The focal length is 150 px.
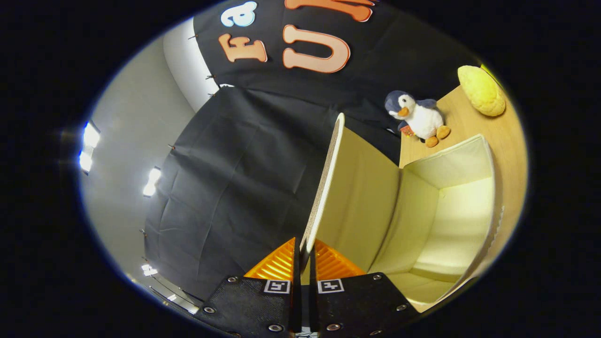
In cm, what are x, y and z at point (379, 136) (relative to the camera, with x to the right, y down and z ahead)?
(43.2, -25.8, 80.0)

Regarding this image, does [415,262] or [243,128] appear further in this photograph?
[243,128]

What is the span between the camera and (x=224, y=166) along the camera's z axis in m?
0.821

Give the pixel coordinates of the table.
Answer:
(509, 141)

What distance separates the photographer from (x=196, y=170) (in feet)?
2.677

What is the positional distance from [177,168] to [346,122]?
3.873 ft

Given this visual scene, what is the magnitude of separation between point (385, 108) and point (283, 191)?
746 millimetres

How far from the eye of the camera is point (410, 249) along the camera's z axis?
21.7cm

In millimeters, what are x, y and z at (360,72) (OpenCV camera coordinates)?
(241, -512, 500)

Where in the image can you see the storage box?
(450,211)

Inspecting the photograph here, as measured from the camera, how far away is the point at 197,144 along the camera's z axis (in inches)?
34.35

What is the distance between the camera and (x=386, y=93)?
56.3cm

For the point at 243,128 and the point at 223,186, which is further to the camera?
the point at 243,128

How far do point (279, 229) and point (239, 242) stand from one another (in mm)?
244

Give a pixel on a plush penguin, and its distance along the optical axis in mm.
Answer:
(418, 117), 322 mm

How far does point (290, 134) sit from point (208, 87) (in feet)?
4.060

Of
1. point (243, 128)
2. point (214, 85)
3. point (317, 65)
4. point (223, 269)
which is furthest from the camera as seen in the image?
point (214, 85)

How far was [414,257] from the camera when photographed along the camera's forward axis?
22.3cm

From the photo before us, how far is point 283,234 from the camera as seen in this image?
711mm

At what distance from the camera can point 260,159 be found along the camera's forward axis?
2.723 ft
